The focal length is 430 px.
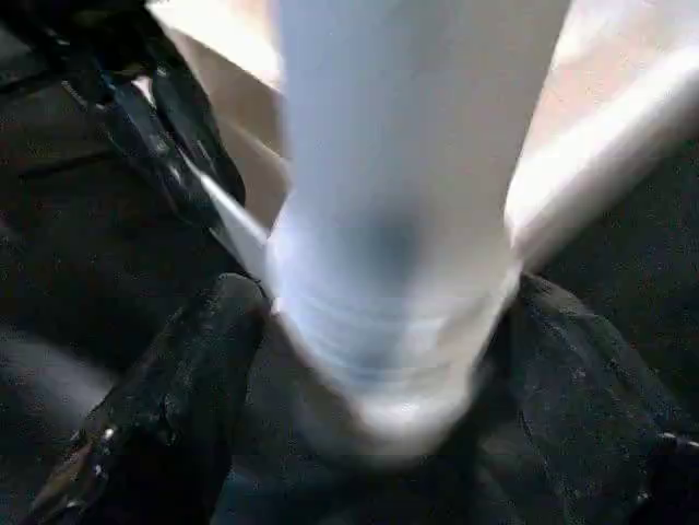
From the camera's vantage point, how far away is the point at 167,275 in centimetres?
17.6

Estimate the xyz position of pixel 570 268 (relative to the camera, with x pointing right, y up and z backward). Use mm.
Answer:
(88, 0, -171)

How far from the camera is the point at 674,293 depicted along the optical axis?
0.16 meters

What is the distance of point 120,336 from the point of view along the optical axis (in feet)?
0.52

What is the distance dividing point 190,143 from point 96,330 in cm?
7.8

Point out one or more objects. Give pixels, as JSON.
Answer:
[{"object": "leg", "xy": [404, 164]}]

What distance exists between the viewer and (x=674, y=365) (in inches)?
5.71

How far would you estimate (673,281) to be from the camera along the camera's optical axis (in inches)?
6.56

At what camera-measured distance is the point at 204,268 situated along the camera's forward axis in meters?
0.18

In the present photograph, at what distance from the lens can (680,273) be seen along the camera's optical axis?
0.17 metres

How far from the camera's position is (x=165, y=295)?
16.9cm

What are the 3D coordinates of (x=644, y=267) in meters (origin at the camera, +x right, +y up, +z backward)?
(0.118, 0.000, -0.171)
